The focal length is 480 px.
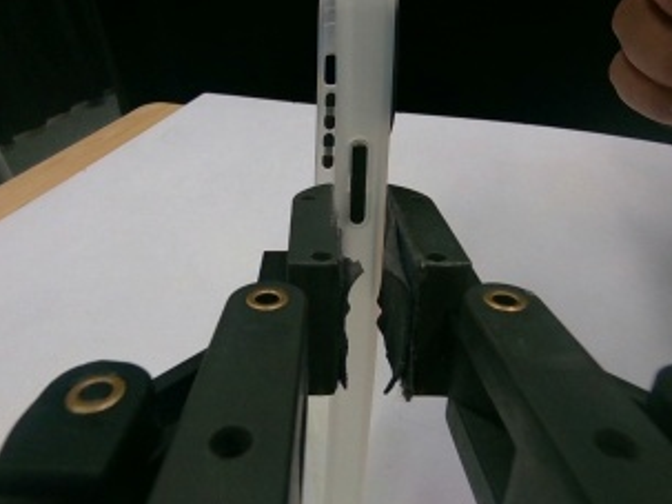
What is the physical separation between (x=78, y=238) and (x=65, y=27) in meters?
2.303

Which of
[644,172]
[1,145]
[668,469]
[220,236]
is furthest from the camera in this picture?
[1,145]

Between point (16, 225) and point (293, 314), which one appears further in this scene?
point (16, 225)

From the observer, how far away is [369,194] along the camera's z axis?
3.75 inches

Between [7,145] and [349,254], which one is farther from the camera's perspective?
[7,145]

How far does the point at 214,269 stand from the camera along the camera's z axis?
32.9 centimetres

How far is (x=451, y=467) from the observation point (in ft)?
0.701

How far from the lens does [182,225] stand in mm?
372

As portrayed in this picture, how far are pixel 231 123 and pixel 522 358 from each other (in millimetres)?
499

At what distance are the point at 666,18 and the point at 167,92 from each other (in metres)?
1.353

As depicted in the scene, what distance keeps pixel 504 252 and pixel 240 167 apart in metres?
0.243

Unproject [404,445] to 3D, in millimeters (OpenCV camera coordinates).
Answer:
(31, 89, 223)

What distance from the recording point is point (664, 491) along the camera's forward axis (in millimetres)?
46

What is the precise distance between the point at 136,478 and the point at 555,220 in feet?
1.147

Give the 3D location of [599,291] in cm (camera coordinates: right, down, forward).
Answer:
(15.9, 2.4, 29.3)

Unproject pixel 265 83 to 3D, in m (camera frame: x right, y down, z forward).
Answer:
(-0.166, -0.393, 1.113)

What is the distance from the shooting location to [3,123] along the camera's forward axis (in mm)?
2023

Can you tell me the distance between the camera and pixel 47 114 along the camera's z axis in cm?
218.9

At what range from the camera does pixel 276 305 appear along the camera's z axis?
7.5 centimetres

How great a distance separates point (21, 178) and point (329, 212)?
516 millimetres

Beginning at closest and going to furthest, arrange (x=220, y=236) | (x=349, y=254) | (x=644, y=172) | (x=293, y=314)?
(x=293, y=314)
(x=349, y=254)
(x=220, y=236)
(x=644, y=172)

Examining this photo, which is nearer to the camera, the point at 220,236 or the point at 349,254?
the point at 349,254

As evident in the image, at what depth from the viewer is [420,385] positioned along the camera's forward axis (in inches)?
3.58
